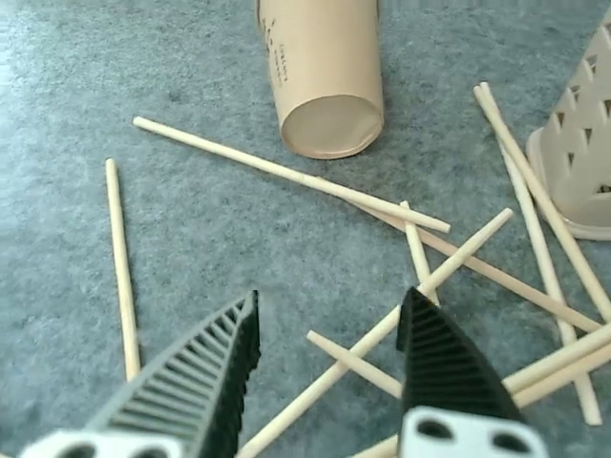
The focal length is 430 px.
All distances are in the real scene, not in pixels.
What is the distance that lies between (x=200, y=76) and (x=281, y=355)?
148 millimetres

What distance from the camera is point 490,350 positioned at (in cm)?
17.0

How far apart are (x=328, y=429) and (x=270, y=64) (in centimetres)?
14.9

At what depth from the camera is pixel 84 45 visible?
0.243m

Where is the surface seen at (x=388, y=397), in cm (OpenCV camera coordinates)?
(3.4, 6.5, 16.5)

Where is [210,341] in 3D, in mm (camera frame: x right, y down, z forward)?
(-20, 27, 103)

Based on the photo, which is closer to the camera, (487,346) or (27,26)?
(487,346)

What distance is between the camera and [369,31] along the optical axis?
0.186m

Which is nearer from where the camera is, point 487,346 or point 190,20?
point 487,346

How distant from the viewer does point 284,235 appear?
190 mm

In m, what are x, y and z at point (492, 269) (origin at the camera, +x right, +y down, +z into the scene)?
(0.079, 0.017, 0.177)

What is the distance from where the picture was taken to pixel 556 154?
18.7 cm

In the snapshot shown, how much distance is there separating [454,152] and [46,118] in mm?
204

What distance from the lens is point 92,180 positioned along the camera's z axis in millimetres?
203

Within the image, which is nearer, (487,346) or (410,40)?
(487,346)

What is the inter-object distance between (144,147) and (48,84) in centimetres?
7.3

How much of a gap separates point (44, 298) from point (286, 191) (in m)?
0.111

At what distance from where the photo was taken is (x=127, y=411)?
0.272ft

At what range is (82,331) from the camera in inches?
6.85

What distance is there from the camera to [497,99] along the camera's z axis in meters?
0.221

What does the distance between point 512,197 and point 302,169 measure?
97 millimetres
